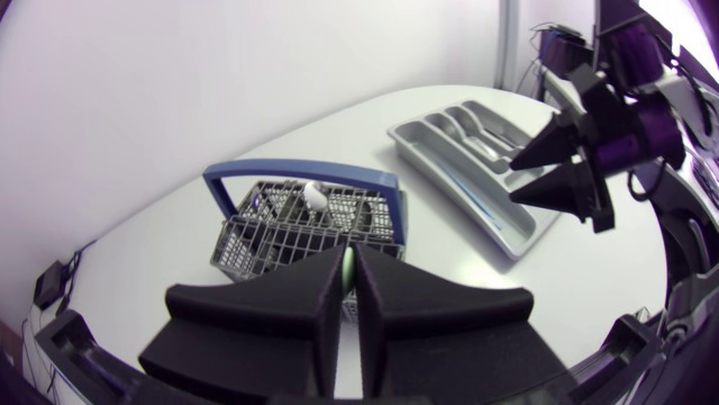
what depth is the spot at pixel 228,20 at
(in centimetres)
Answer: about 44.5 centimetres
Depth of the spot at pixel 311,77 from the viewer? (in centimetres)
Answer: about 64.4 centimetres
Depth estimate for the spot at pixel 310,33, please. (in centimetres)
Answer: about 56.9 centimetres
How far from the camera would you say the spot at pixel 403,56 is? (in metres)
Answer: about 0.757 metres
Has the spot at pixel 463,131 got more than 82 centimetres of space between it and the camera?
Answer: no
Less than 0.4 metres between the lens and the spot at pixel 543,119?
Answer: no
